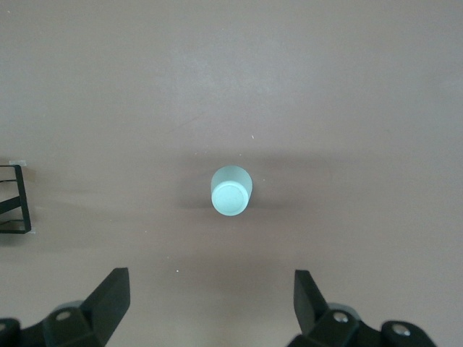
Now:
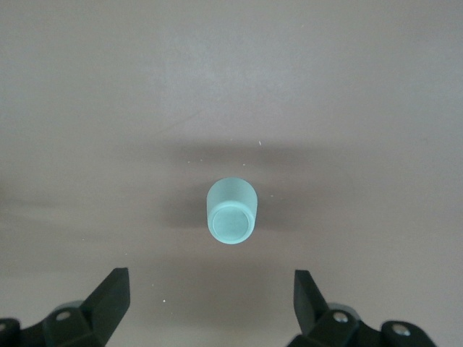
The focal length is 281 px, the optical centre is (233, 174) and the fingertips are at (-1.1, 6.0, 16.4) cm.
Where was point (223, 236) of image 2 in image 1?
[224, 209]
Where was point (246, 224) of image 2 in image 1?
[242, 199]
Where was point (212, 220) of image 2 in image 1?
[215, 197]
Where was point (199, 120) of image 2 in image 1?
[203, 119]
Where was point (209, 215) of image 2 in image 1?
[212, 193]
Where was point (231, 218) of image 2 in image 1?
[230, 194]
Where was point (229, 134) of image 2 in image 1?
[228, 130]
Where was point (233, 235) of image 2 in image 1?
[231, 207]
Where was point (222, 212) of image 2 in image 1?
[223, 190]
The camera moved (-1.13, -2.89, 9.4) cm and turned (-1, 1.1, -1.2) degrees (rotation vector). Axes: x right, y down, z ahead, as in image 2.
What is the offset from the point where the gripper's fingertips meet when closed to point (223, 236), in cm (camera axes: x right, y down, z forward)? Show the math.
Same point in image 1: (224, 209)
Lens distortion: small
With the camera's turn undone = (224, 209) rotated by (1, -1.1, 1.2) degrees = (218, 204)
Disparity in y = 204 - 236 = -32 px
Pixels from centre = 204 - 174 = 30 px
Depth = (focal length * move down - pixels from centre * move ahead) / disparity = (281 * (-2.89) - 30 * 9.4) / (-32) = (-812.09 - 282) / (-32) = -1094.09 / (-32) = 34.2 cm
Right of the camera = (x - centre x) * depth / focal length = (223 - 233) * 34.2 / 281 = -1.2 cm
Down from the camera = (y - centre y) * depth / focal length = (236 - 174) * 34.2 / 281 = 7.5 cm
Offset = (right, down, depth) - fingertips = (-1.2, 7.5, 34.2) - (-1.1, 6.0, 16.4) = (-0.1, 1.5, 17.8) cm
Would closing now pinch that exact spot? no
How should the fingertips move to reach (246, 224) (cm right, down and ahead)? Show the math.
Same point in image 1: (242, 199)
Lens distortion: small
With the camera's turn undone = (242, 199) rotated by (1, -1.1, 1.2) degrees = (236, 194)
Disparity in y = 194 - 224 = -30 px
Pixels from centre = 194 - 174 = 20 px
Depth = (focal length * move down - pixels from centre * move ahead) / disparity = (281 * (-2.89) - 20 * 9.4) / (-30) = (-812.09 - 188) / (-30) = -1000.09 / (-30) = 33.3 cm
Right of the camera = (x - centre x) * depth / focal length = (246 - 233) * 33.3 / 281 = 1.5 cm
Down from the camera = (y - centre y) * depth / focal length = (224 - 174) * 33.3 / 281 = 5.9 cm
Offset = (right, down, depth) - fingertips = (1.5, 5.9, 33.3) - (-1.1, 6.0, 16.4) = (2.6, -0.1, 16.9) cm
Would closing now pinch that exact spot? no
